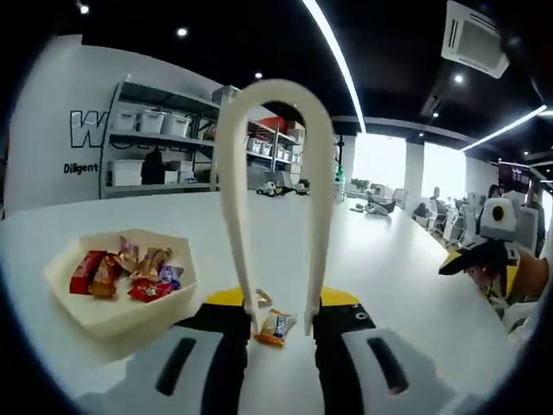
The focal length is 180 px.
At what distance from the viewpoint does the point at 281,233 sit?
16.60 inches

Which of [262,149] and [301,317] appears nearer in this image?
[301,317]

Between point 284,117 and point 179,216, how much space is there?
4928 millimetres

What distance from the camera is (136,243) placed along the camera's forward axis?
20.9 centimetres

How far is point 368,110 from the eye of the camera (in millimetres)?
3931

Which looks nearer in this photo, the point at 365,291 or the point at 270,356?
the point at 270,356

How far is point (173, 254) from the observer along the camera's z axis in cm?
21.4

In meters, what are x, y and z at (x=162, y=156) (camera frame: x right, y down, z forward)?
(-1.642, -0.713, 2.092)

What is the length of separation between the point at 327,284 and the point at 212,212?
443 mm

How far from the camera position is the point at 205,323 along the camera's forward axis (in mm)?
63

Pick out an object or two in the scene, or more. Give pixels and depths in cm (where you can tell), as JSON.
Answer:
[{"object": "wrapped candy", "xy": [276, 327], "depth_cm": 12.9}, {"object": "pale hexagonal container", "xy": [95, 312]}, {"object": "white table", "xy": [389, 259], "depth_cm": 30.2}]

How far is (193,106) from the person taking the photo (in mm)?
2036

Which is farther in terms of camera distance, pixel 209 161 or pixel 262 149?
pixel 262 149

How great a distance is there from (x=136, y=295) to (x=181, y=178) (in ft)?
7.744

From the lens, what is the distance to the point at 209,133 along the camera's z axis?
2434mm

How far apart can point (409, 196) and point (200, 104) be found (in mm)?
5618

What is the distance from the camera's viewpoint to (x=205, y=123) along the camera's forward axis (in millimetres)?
2601

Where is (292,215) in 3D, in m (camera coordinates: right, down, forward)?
(0.042, 0.027, 0.641)
